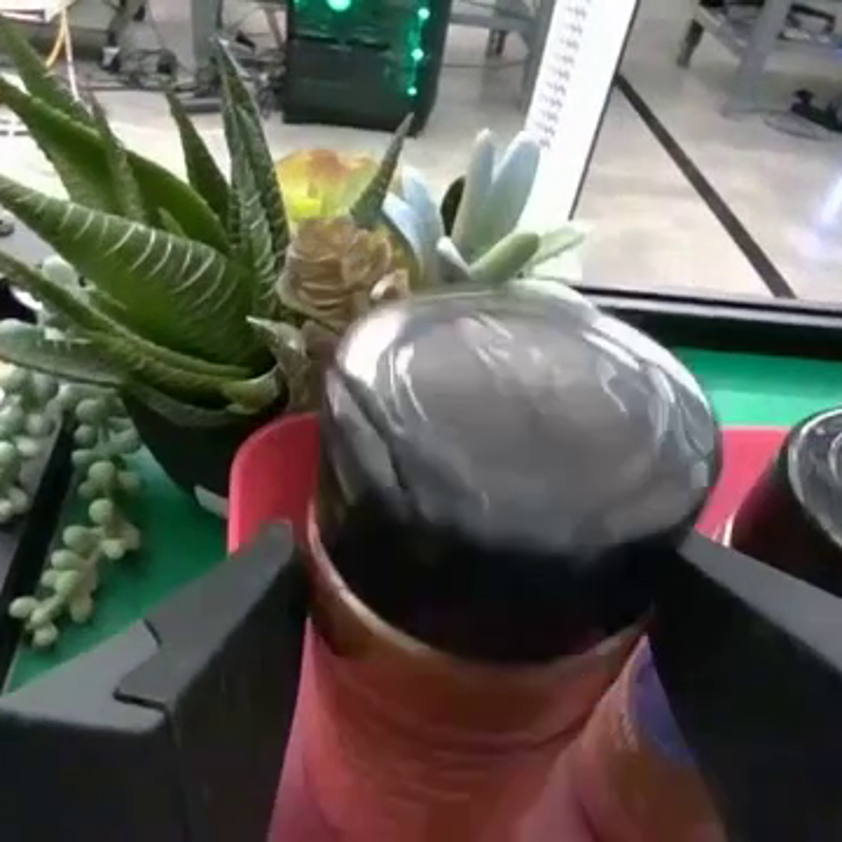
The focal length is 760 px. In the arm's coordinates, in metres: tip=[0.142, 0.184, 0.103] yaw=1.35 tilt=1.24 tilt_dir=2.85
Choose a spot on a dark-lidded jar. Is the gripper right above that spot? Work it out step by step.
Dark-lidded jar: at (511, 506)
Going straight down, the gripper lands at: (472, 560)
Error right in the picture ≈ -0.006 m (measured in the arm's xy plane; from this camera angle, the point appears right of the landing spot)
Error up in the picture ≈ -0.020 m (measured in the arm's xy plane; from this camera angle, the point appears above the landing spot)
Picture right, in the arm's axes = (cos(yaw), sin(yaw)) = (cos(1.35), sin(1.35)) = (0.219, 0.976)
Picture up, in the arm's axes = (-sin(yaw), cos(yaw)) = (-0.976, 0.219)
Move = error right × picture right + error up × picture up = -0.006 × (0.219, 0.976) + (-0.020) × (-0.976, 0.219) = (0.018, -0.010) m
Target = tip + move = (0.142, 0.184) + (0.018, -0.010) = (0.160, 0.174) m
Length of the move = √(0.018² + (-0.010)²) = 0.021 m
Lined up (within 0.02 m)? 0.021 ≥ 0.02, so no
